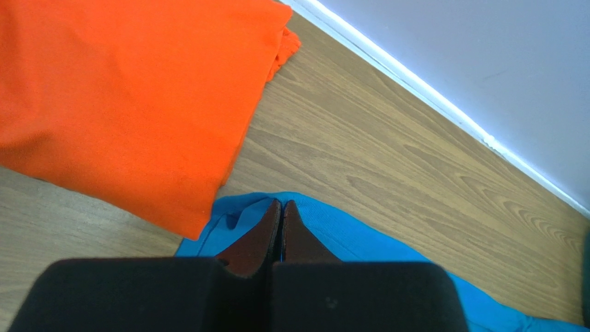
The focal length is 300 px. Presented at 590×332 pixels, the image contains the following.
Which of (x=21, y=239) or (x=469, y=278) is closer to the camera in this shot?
(x=21, y=239)

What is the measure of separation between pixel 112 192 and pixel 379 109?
272 millimetres

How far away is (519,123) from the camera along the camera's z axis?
0.393 meters

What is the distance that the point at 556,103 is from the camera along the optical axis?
0.354 metres

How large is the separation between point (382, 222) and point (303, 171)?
10.4 cm

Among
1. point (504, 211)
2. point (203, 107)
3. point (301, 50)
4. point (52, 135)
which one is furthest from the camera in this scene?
point (504, 211)

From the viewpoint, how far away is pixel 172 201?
19.7 centimetres

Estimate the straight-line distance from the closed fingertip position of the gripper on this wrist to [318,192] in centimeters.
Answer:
14.0

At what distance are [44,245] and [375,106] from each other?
0.314 meters

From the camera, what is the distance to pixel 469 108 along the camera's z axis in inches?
15.41

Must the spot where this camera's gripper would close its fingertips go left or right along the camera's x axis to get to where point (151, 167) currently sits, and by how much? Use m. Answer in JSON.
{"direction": "left", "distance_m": 0.088}

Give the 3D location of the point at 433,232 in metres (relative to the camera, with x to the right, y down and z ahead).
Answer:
(0.158, 0.072, 0.344)

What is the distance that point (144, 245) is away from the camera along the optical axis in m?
0.215

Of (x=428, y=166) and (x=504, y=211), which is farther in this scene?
(x=504, y=211)

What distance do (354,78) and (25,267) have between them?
1.042 ft

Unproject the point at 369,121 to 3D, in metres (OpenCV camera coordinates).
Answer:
(0.080, -0.054, 0.329)

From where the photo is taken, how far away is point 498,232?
0.396 m

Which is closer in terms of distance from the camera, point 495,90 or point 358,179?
point 358,179

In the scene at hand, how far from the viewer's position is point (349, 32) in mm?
334

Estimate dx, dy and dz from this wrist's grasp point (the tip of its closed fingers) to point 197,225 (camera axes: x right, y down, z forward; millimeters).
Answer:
(-62, 19, 57)

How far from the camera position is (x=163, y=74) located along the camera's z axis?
202 millimetres

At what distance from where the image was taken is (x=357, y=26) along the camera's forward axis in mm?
333

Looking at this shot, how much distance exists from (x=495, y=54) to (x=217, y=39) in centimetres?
29.3

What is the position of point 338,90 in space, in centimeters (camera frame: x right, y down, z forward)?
(4.4, -8.5, 31.7)

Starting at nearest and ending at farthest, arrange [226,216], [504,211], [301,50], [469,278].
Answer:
[226,216]
[301,50]
[469,278]
[504,211]

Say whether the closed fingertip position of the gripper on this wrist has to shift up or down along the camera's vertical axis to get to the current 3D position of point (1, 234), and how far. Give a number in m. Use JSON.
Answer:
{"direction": "down", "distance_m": 0.021}

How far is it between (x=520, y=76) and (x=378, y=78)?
160mm
